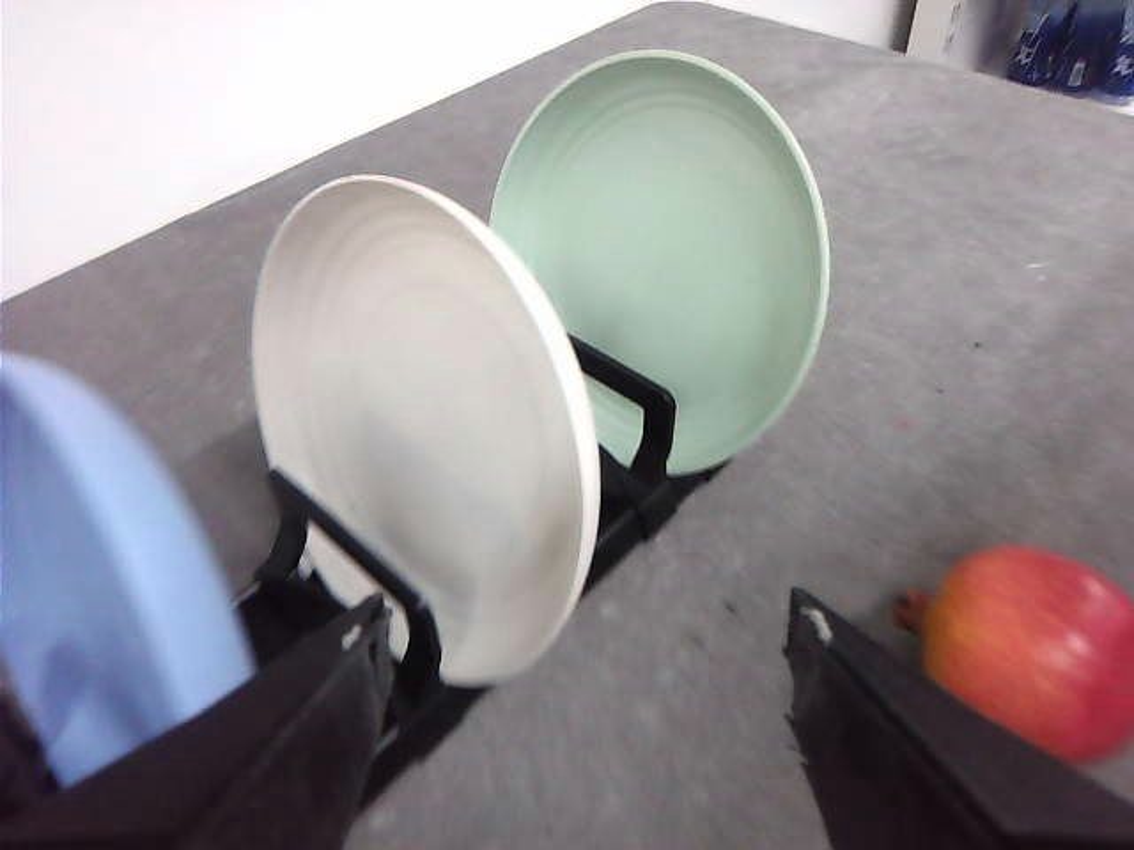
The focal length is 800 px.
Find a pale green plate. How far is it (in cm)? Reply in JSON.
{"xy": [660, 204], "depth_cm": 41.3}
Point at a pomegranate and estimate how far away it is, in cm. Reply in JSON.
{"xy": [1025, 633], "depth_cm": 29.6}
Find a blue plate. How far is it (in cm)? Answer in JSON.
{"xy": [144, 585], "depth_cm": 18.7}
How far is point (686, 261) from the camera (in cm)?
41.0
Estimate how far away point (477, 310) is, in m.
0.315
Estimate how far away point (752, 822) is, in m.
0.318
